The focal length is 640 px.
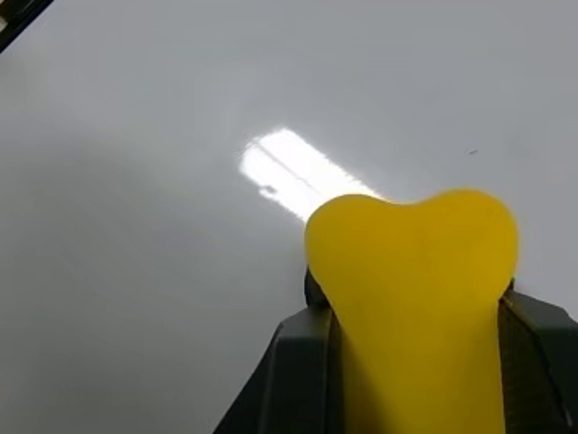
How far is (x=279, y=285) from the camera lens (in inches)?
5.17

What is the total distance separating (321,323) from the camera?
9.0cm

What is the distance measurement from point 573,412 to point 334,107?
0.309 ft

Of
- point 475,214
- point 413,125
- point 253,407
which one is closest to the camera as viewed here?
point 253,407

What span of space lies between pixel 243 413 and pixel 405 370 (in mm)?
30

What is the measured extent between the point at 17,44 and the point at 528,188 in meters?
0.127

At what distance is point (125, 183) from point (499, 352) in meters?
0.091

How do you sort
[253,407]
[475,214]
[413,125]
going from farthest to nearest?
[413,125], [475,214], [253,407]

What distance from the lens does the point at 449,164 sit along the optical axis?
13.4 centimetres

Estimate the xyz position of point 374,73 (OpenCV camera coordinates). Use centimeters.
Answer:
(2.0, -3.2, 14.5)

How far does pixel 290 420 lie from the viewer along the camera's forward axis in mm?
68

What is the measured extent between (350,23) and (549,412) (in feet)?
0.353

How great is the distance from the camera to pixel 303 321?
0.092 metres

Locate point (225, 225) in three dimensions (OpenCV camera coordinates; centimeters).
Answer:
(-1.3, 0.2, 13.8)

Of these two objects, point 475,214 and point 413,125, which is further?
point 413,125

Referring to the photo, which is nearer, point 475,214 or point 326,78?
point 475,214

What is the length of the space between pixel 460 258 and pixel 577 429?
0.125 ft

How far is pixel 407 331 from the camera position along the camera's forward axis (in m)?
0.093

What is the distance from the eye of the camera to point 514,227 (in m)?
0.098

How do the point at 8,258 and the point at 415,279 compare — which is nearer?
the point at 415,279

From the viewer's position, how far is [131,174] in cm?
14.7

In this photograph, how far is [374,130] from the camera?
140mm

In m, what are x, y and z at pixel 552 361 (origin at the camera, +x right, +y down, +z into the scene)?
(0.031, 0.017, 0.070)
